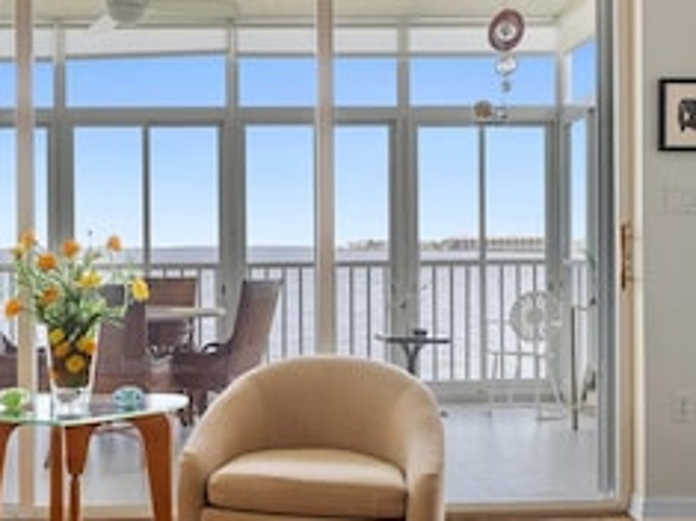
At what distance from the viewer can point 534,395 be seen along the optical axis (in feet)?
14.9

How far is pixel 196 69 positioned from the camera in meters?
4.25

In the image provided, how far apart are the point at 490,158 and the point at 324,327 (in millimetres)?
1028

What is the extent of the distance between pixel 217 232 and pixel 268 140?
1.48ft

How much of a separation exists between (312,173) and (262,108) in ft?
1.16

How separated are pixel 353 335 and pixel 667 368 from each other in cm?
131

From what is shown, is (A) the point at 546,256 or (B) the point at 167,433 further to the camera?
(A) the point at 546,256

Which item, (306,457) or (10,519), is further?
(10,519)

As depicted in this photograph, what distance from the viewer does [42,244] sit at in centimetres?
416

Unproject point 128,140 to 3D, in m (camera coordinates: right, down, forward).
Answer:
(-0.95, -0.51, 4.23)

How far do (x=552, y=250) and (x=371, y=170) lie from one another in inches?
34.6

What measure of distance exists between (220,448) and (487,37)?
2.16 meters

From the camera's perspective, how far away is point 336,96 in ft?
14.1

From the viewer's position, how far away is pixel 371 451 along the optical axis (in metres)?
3.49

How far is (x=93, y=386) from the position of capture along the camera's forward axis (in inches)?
159

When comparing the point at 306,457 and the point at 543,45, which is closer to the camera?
the point at 306,457

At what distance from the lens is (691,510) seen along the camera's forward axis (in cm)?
432

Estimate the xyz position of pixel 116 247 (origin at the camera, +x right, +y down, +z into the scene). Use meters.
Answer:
(-0.90, -0.05, 3.81)

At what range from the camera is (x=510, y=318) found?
449cm

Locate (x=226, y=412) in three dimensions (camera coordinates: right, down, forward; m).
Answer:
(-0.43, 0.53, 3.46)

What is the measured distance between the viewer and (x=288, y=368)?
363cm
